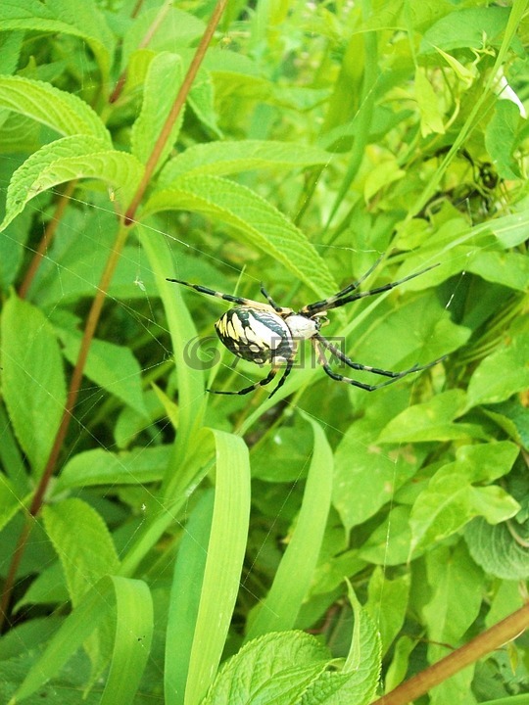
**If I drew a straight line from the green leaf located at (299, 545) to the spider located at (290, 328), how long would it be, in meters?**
I'd say 0.083 m.

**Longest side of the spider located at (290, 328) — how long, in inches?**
around 3.2 in

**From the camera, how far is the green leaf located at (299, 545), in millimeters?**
Its depth is about 243 mm.

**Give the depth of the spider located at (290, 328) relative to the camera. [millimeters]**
About 306 mm.

